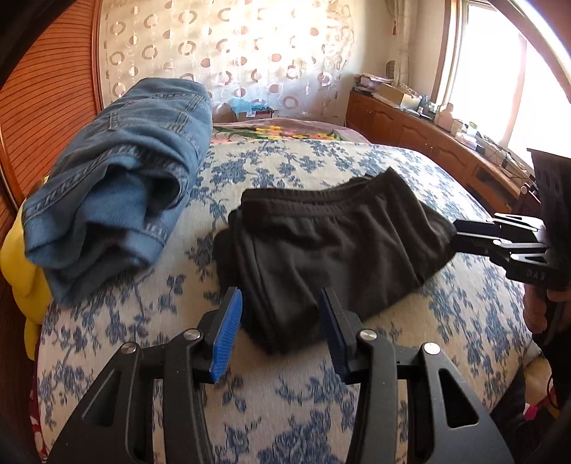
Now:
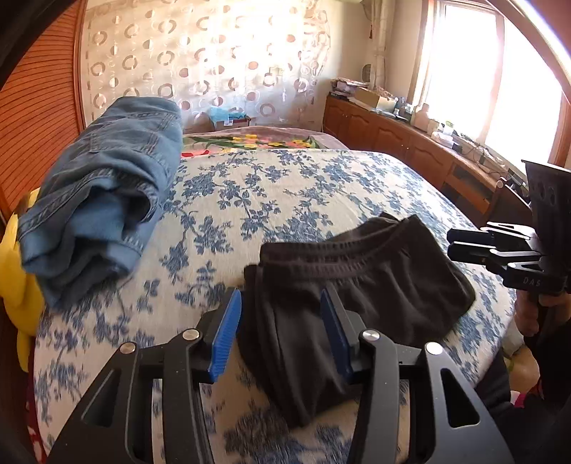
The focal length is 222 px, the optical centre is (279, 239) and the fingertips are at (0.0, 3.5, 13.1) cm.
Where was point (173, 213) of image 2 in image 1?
[201, 200]
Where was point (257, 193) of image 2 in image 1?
[293, 184]
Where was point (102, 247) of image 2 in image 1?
[120, 236]
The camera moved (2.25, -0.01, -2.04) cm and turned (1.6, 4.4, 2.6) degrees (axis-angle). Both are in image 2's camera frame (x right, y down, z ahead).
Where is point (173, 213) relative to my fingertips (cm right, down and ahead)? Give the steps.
Same point in image 1: (201, 200)
Lens distortion: small
With the camera's turn undone = (201, 200) rotated by (-1.6, -4.4, -2.6) degrees = (180, 209)
Shift in x = 180 - 173 = 7 px, too small to triangulate
Depth ~ 24.0 cm
Right of the camera ~ -12.5 cm
Down from the camera ~ -3.2 cm
Offset = (right, down, depth) - fingertips = (-12.5, -3.2, 24.0) - (0.0, 3.5, 13.1) = (-12.5, -6.7, 10.9) cm
Between the fingers? no
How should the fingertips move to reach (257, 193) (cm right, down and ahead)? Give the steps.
Same point in image 1: (293, 184)
Lens distortion: small
With the camera's turn undone = (293, 184) rotated by (-1.6, -4.4, -2.6) degrees = (274, 190)
Shift in x = 274 - 257 = 17 px
Pixels from centre = 274 - 279 = -5 px
Depth = (focal length * move right - pixels from centre * move ahead) / shift = (222 * 2.25 - (-5) * (-2.04)) / 17 = (499.5 - 10.2) / 17 = 489.3 / 17 = 28.8 cm
Right of the camera = (x - centre x) * depth / focal length = (257 - 279) * 28.8 / 222 = -2.9 cm
Down from the camera = (y - centre y) * depth / focal length = (193 - 239) * 28.8 / 222 = -6.0 cm
Offset = (right, down, depth) - fingertips = (-2.9, -6.0, 28.8) - (0.0, 3.5, 13.1) = (-2.9, -9.5, 15.7) cm
Between the fingers? no
